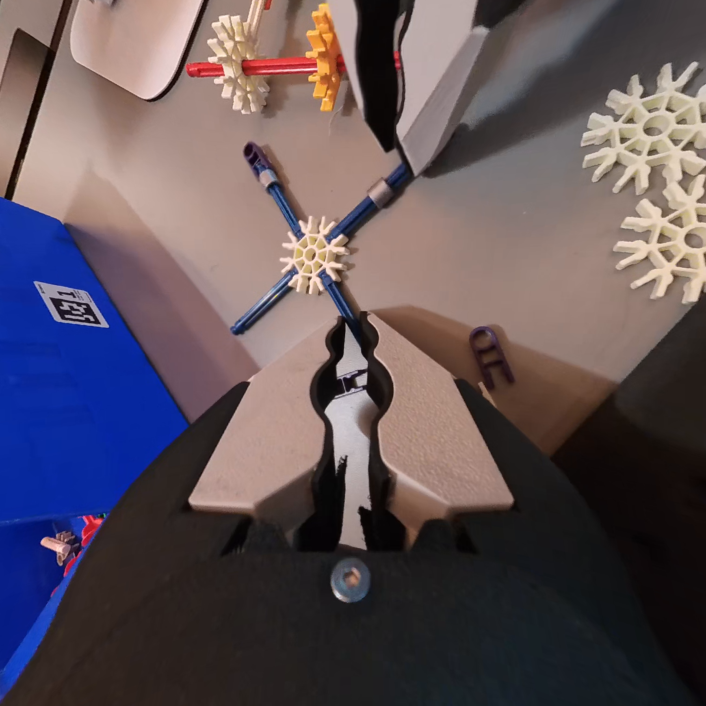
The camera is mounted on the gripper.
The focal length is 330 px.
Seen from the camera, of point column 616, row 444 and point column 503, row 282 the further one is point column 503, row 282.
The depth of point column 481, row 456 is 7.3 cm.
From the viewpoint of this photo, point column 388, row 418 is 8.2 cm away.
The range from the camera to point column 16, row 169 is 34.1 cm.
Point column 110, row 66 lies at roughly 25.4 cm from the camera.
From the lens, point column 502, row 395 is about 12.7 cm away.
